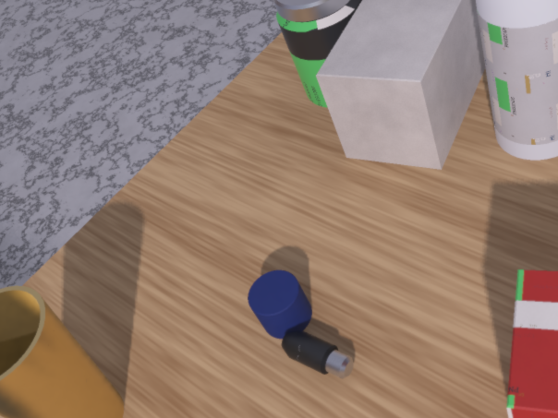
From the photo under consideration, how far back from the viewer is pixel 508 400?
0.909 ft

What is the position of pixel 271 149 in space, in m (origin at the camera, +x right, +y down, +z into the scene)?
(-0.006, -0.049, 0.572)

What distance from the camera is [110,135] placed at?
1.788 meters

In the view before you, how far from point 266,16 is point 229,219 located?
1.483m

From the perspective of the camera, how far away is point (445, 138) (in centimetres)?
49.4

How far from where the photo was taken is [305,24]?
516mm

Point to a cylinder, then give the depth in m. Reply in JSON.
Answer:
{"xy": [279, 303], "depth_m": 0.430}

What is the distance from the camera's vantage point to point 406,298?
438 millimetres

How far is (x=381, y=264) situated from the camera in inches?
18.15

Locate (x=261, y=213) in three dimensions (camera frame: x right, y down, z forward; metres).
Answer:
(-0.013, 0.003, 0.528)

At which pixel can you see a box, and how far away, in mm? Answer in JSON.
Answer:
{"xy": [406, 67], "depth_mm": 450}

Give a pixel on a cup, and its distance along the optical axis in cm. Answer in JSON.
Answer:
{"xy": [40, 381], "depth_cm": 37.8}

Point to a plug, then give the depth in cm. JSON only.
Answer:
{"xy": [317, 353], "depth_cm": 41.2}

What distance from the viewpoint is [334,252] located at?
0.480 metres

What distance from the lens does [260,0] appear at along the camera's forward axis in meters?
1.980
